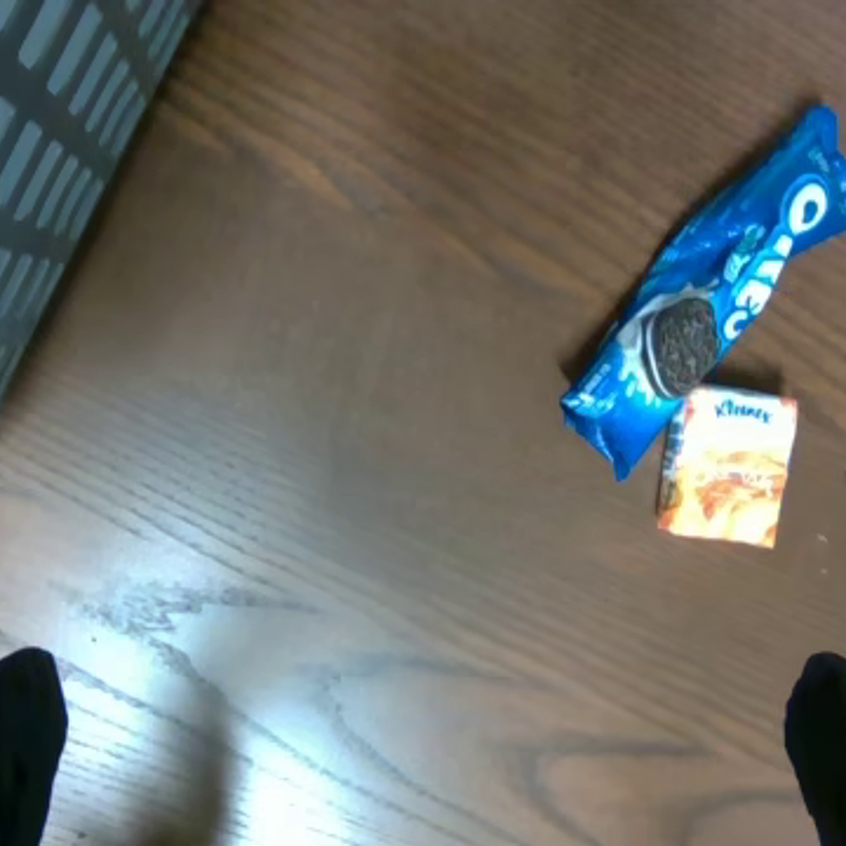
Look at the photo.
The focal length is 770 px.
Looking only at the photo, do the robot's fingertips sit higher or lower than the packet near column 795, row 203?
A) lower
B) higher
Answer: A
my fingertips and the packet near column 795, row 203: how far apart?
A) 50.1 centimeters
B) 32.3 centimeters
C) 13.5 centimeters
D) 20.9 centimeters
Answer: B
